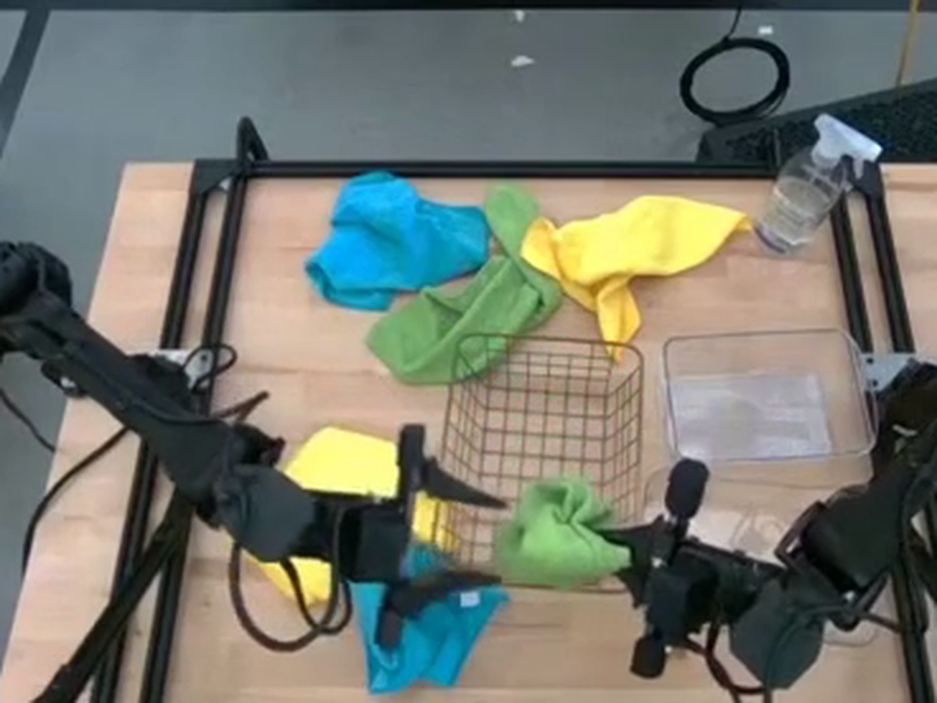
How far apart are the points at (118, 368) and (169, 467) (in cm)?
9.0
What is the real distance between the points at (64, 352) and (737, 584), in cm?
57.5
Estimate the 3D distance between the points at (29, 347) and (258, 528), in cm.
24.2
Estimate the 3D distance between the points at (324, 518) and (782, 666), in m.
0.364
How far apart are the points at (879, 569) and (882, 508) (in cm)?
4.7
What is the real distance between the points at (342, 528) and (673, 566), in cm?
26.9
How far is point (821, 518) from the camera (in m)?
0.656
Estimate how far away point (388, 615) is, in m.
0.646
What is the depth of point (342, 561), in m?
0.642
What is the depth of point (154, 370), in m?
0.893
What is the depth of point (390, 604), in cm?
65.3
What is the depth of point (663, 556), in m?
0.696
